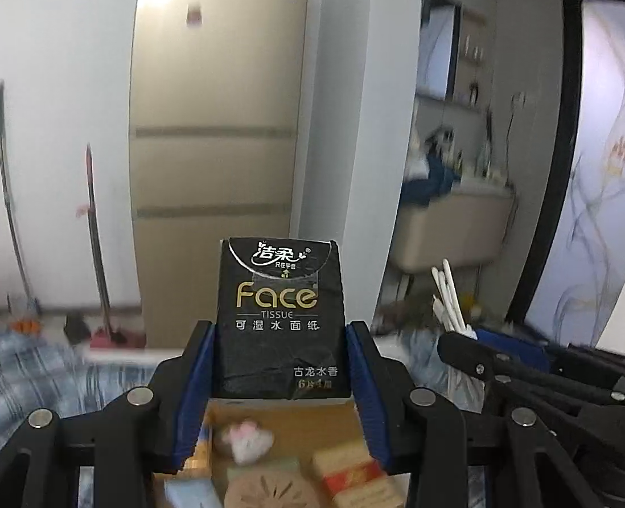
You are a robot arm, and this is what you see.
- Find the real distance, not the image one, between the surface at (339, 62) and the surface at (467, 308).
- About 163.6 cm, straight-line.
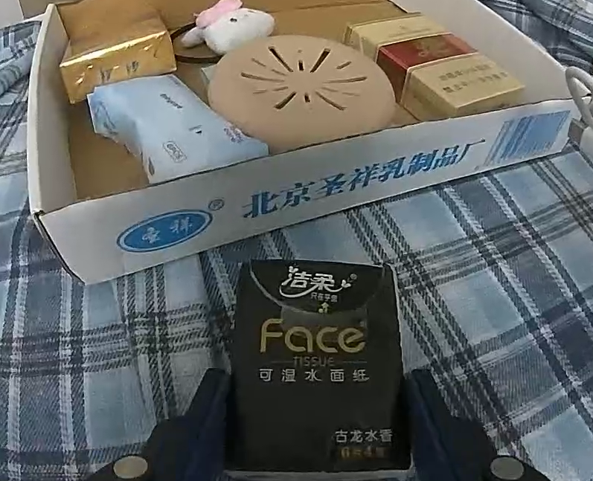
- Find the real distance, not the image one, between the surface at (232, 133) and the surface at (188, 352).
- About 7.6 cm, straight-line.
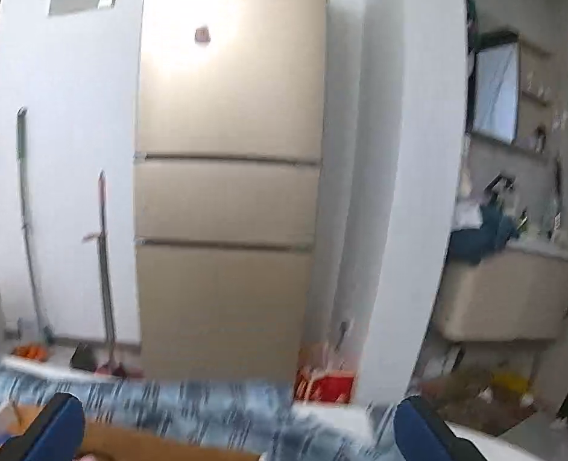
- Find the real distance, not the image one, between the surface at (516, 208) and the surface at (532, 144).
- About 36.5 cm, straight-line.
